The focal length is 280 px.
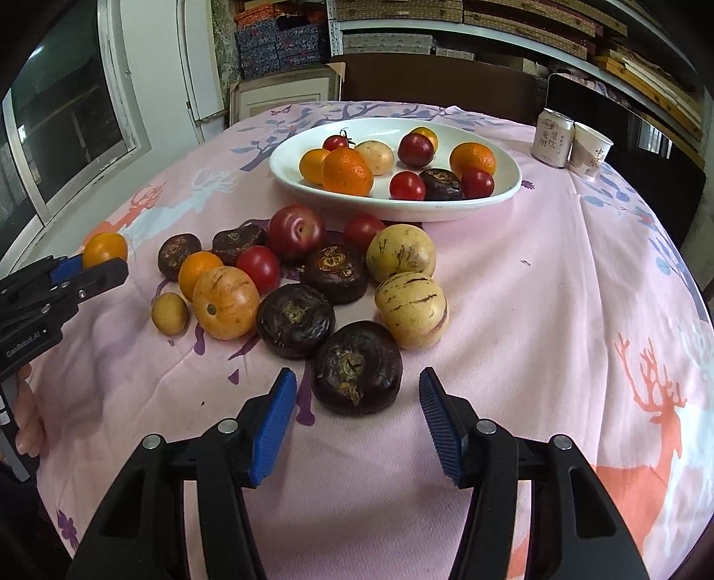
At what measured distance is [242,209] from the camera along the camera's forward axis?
247mm

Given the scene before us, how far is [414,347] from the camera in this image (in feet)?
0.433

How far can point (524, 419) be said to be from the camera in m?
0.111

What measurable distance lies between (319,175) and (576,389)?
0.822 feet

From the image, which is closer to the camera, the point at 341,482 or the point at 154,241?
the point at 341,482

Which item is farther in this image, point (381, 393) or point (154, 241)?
point (154, 241)

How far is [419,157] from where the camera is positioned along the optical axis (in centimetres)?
24.6

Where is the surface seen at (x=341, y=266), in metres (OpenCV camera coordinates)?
(-0.010, -0.022, 0.159)

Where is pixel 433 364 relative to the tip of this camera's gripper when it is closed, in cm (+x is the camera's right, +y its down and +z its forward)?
(3.8, -0.5, 1.0)

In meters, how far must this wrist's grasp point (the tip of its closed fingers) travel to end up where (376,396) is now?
0.015

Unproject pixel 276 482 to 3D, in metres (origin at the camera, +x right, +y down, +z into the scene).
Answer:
(-0.038, 0.082, 0.103)

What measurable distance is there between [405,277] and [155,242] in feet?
0.849

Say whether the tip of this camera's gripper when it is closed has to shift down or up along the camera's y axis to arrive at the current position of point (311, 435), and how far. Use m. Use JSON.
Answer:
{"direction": "down", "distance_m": 0.025}

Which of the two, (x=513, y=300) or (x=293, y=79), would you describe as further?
(x=293, y=79)

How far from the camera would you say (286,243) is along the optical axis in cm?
17.0

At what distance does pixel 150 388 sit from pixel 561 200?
0.430 metres

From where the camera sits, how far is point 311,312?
0.141m

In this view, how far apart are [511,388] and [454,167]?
203 millimetres

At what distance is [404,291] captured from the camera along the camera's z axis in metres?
0.126

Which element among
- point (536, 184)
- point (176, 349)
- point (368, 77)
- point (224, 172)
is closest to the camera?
point (176, 349)

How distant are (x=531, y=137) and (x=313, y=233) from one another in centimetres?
51.8

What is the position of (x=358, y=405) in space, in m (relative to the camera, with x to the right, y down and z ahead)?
(0.000, 0.045, 0.116)

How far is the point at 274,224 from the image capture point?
0.171 metres

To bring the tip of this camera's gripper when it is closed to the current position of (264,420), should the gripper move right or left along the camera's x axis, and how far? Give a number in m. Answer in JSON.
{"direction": "left", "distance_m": 0.033}

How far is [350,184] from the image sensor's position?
194mm

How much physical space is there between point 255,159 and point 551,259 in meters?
0.378

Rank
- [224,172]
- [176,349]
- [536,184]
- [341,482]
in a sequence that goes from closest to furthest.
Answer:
[341,482]
[176,349]
[536,184]
[224,172]
